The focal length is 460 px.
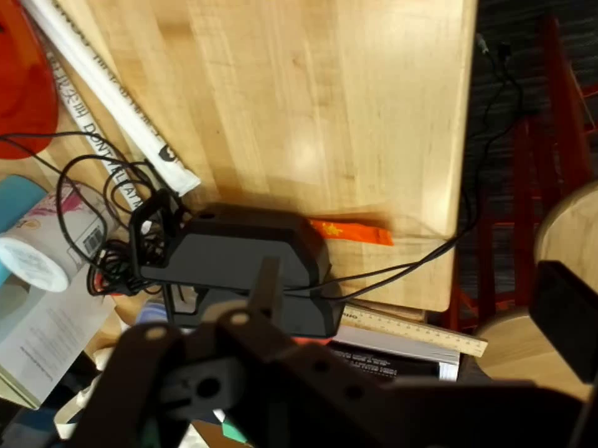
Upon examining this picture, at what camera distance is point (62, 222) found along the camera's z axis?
16.87 inches

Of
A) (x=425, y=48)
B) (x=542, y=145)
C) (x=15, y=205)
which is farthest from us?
(x=542, y=145)

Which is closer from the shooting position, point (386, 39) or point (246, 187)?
point (386, 39)

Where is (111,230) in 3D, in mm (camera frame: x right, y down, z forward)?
(-199, 7, 498)

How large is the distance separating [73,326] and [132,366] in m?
0.554

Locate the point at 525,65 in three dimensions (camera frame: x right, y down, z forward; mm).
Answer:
(621, -435, 1218)

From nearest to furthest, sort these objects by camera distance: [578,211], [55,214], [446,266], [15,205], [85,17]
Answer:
1. [85,17]
2. [446,266]
3. [55,214]
4. [15,205]
5. [578,211]

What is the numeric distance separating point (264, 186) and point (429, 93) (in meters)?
0.167

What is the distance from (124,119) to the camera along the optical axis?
383 mm

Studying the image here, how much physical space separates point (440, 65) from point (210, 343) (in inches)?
9.15

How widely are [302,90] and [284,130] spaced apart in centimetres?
4.0

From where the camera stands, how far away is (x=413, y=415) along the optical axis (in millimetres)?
73

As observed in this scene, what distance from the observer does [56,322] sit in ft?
1.838

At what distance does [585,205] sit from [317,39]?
1.898 ft

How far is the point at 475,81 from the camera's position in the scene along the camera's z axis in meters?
1.295

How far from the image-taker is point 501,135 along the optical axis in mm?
1364

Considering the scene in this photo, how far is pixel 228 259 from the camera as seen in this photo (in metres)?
0.393

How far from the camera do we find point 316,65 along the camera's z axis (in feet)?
0.994

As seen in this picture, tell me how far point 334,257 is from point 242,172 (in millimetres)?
118

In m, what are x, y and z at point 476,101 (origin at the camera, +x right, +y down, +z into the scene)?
(0.531, -0.368, 1.335)

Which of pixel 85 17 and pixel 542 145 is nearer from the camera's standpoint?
pixel 85 17

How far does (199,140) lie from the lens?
0.388 meters

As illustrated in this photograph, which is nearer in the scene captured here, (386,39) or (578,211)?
(386,39)
